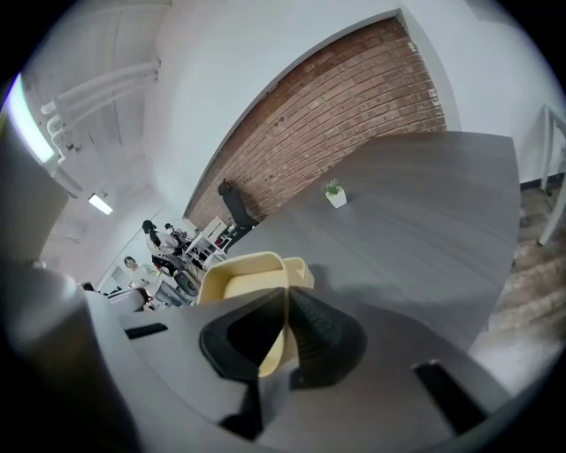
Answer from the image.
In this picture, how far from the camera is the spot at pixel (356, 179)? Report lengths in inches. Approximately 18.4 in.
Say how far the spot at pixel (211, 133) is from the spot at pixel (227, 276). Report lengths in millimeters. Somewhere around 1464 mm.
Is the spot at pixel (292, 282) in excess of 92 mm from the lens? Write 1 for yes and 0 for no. 1
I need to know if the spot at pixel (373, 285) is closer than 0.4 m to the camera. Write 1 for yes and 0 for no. 1
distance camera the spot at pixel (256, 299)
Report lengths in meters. I'd say 0.081 m.
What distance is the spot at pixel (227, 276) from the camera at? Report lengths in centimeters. Somewhere near 19.2 cm.
